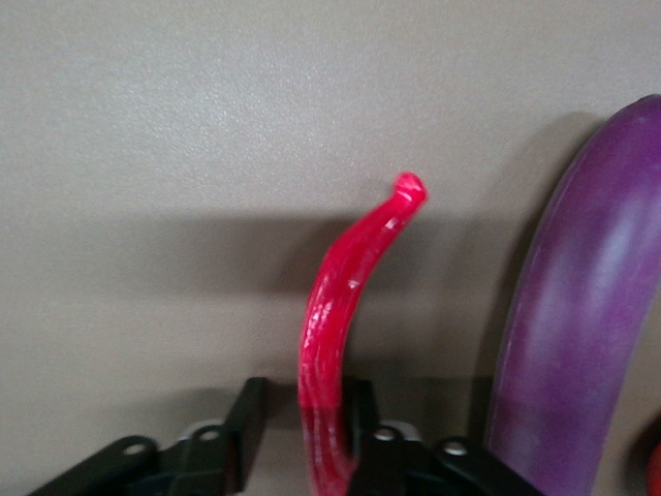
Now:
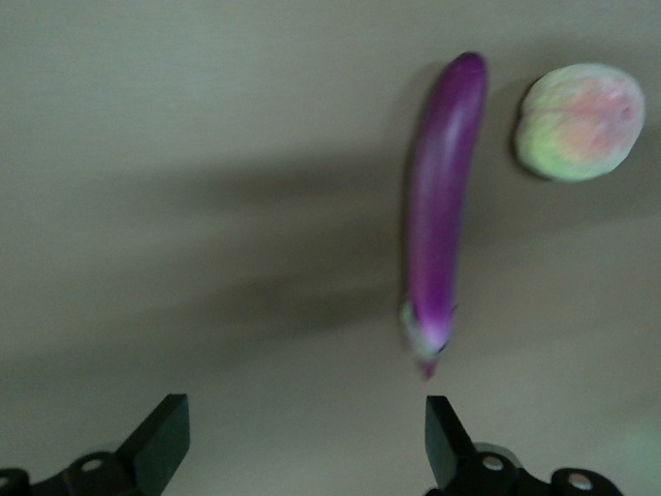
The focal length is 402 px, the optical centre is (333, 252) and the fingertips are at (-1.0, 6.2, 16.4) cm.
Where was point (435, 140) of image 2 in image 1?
[577, 256]
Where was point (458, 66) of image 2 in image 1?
[635, 119]
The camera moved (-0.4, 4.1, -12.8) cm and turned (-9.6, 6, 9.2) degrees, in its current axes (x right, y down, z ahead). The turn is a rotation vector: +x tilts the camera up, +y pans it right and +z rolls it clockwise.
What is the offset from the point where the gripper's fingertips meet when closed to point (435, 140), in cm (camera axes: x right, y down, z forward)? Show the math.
Same point in image 1: (577, 256)
Lens distortion: small
With the camera's turn undone = (577, 256) rotated by (9.6, -6, -9.2) degrees = (519, 155)
Parallax in x = 519 - 435 = 84 px
Pixels from centre = 519 - 333 = 186 px
Depth = (focal length * move right - pixels from centre * move ahead) / parallax = (402 * (-0.4) - 186 * (-12.8)) / 84 = (-160.8 - (-2380.8)) / 84 = 2220 / 84 = 26.4 cm
Right of the camera = (x - centre x) * depth / focal length = (435 - 333) * 26.4 / 402 = 6.7 cm
Down from the camera = (y - centre y) * depth / focal length = (140 - 252) * 26.4 / 402 = -7.4 cm
From the fingertips = (right, down, depth) - fingertips = (6.7, -7.4, 26.4) - (-1.0, 6.2, 16.4) = (7.7, -13.6, 10.0) cm
Between the fingers? no
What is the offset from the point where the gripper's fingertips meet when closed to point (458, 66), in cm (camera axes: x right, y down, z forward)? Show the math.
Same point in image 1: (635, 119)
Lens distortion: small
With the camera's turn undone = (635, 119) rotated by (9.6, -6, -9.2) degrees = (565, 6)
Parallax in x = 565 - 458 = 107 px
Pixels from centre = 565 - 333 = 232 px
Depth = (focal length * move right - pixels from centre * move ahead) / parallax = (402 * (-0.4) - 232 * (-12.8)) / 107 = (-160.8 - (-2969.6)) / 107 = 2808.8 / 107 = 26.3 cm
Right of the camera = (x - centre x) * depth / focal length = (458 - 333) * 26.3 / 402 = 8.2 cm
Down from the camera = (y - centre y) * depth / focal length = (66 - 252) * 26.3 / 402 = -12.2 cm
From the fingertips = (right, down, depth) - fingertips = (8.2, -12.2, 26.3) - (-1.0, 6.2, 16.4) = (9.2, -18.4, 9.9) cm
Between the fingers? no
